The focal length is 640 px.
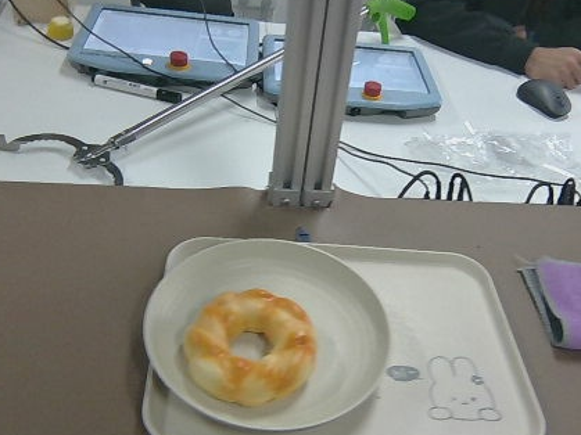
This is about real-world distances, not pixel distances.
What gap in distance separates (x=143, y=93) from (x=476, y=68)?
64.7 cm

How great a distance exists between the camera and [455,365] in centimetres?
54.3

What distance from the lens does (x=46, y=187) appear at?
26.46 inches

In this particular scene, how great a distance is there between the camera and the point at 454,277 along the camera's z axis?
62.7 centimetres

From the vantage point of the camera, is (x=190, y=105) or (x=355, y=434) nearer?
(x=355, y=434)

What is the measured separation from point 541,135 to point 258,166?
50.7 cm

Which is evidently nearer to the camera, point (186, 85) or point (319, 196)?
point (319, 196)

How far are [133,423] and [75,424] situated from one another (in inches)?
1.57

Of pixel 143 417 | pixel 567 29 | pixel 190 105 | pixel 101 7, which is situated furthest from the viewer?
pixel 567 29

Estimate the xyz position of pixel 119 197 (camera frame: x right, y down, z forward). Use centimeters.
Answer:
(-17.3, -2.0, 67.3)

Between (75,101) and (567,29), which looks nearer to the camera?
(75,101)

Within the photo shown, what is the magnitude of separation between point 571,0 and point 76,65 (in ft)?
3.452

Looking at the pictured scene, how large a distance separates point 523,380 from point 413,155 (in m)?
0.512

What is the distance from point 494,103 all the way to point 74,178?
730 mm

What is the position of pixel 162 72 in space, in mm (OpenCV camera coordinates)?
(-199, -228, 1037)

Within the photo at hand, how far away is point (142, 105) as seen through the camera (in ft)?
3.315

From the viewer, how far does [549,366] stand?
0.555 m

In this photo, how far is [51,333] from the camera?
20.96 inches

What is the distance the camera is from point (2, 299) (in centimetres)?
55.3

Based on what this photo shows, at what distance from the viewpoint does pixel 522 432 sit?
0.498 metres

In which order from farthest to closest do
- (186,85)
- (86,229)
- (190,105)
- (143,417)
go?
(186,85) > (190,105) > (86,229) > (143,417)

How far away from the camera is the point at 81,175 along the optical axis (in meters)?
0.861

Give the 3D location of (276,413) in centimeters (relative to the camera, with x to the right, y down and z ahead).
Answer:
(-1.0, 14.7, 48.3)
